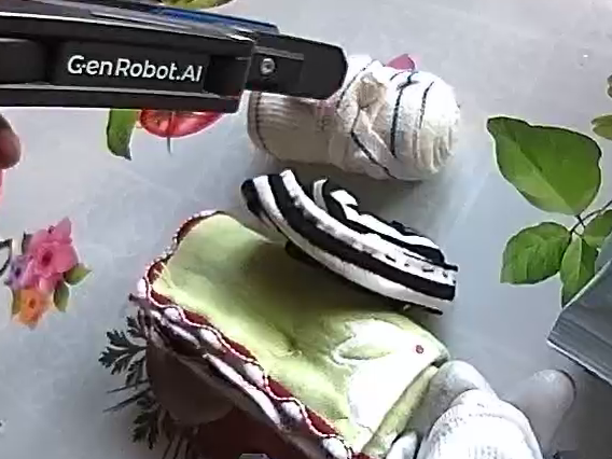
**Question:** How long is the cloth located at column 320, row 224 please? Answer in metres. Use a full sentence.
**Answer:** The object referred to as the cloth located at column 320, row 224 is roughly 0.079 metres long.

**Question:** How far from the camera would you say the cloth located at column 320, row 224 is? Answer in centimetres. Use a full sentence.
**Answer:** From the lens, the cloth located at column 320, row 224 is about 20.6 centimetres away.

